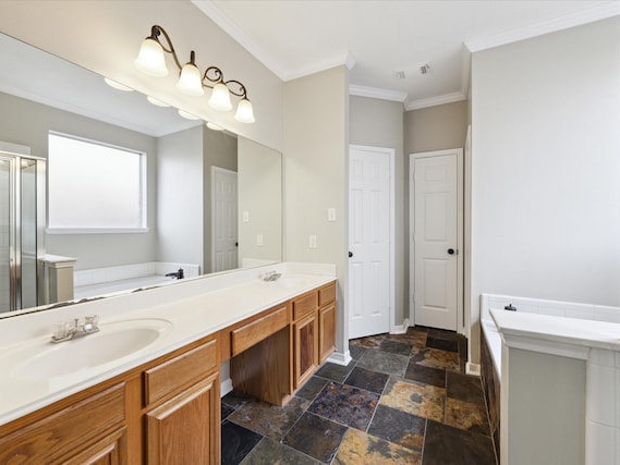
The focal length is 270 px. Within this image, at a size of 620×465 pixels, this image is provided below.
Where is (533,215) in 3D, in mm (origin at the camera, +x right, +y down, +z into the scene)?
(1701, -133, 2127)

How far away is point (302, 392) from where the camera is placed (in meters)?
2.02

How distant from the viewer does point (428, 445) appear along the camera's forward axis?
1.54 metres

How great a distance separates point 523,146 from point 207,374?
264 cm

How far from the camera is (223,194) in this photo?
1988mm

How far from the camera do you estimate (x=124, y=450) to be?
86cm

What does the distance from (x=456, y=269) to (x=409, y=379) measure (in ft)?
4.97

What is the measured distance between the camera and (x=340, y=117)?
2429 millimetres

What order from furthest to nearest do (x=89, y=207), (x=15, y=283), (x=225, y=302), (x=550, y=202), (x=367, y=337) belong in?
(x=367, y=337), (x=550, y=202), (x=225, y=302), (x=89, y=207), (x=15, y=283)

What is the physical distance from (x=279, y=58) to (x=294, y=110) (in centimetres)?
45

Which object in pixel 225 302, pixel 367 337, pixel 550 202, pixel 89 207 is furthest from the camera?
pixel 367 337

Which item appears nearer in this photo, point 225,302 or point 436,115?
point 225,302

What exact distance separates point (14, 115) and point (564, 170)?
318 centimetres

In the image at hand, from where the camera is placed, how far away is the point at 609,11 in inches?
75.6

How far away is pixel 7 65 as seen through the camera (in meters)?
1.02

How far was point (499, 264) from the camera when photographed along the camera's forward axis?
7.29 feet

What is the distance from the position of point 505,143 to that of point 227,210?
2237 millimetres

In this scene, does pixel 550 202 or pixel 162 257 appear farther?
pixel 550 202

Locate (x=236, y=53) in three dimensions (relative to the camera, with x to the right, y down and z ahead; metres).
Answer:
(-0.57, -1.39, 2.11)

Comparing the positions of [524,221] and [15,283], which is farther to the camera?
[524,221]

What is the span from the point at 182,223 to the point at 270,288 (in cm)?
75

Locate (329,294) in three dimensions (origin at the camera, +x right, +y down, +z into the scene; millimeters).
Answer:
(162, 526, 2317)

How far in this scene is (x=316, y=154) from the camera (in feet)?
8.30
